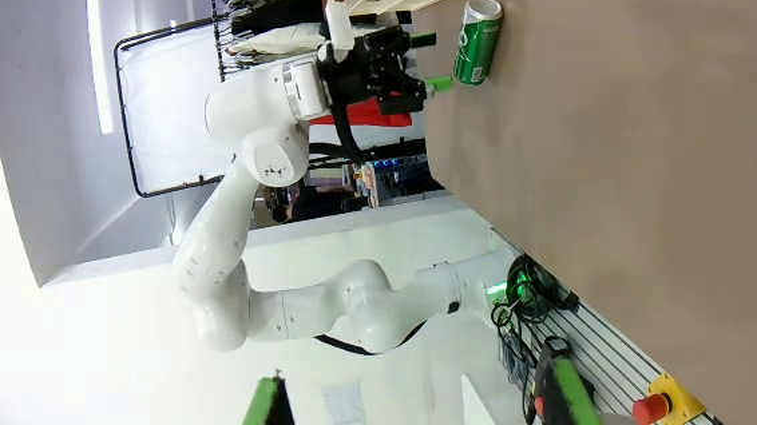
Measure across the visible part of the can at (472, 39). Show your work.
True size ≈ 5.3 cm
Edge pixels: (459, 37), (496, 44)
Apparent size = √((496 - 459)² + (44 - 37)²) = 38 px
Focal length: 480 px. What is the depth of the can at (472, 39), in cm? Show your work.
Distance from the camera = focal length × true size / apparent size = 480 × 5.3 / 38 = 66.9 cm
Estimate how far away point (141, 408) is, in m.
2.020
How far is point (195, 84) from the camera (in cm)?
247.7
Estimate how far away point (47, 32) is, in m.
1.989
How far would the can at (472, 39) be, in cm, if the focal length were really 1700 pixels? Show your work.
Distance from the camera = focal length × true size / apparent size = 1700 × 5.3 / 38 = 237.1 cm
